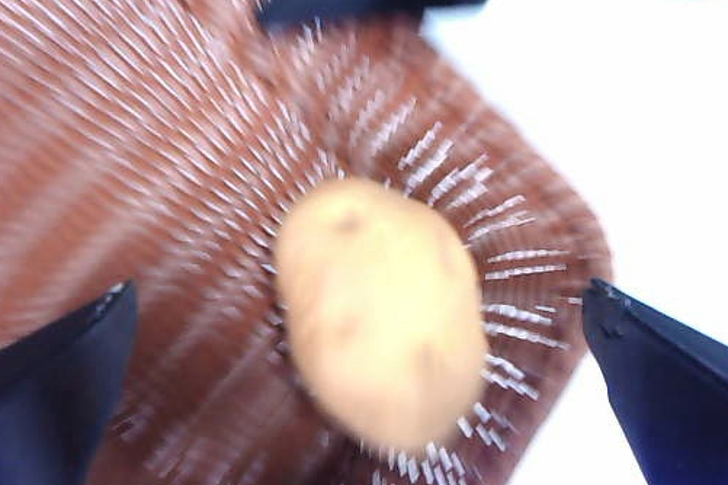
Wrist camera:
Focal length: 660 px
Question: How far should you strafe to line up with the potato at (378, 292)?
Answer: right: 0.5 cm

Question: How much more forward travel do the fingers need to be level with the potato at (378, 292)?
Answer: 5.5 cm

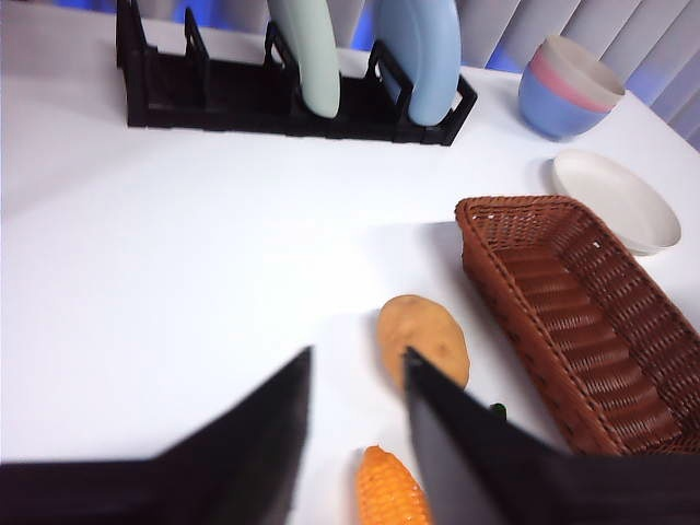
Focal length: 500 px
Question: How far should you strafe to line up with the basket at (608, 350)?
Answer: right: 23.9 cm

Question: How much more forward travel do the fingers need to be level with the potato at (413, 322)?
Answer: 21.3 cm

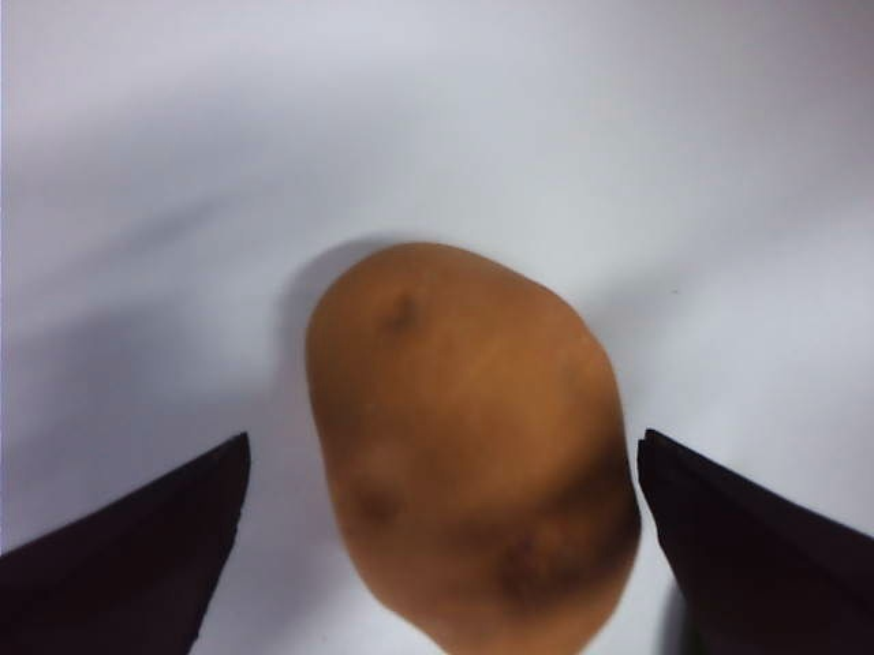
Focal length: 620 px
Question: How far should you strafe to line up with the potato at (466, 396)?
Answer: right: 0.4 cm

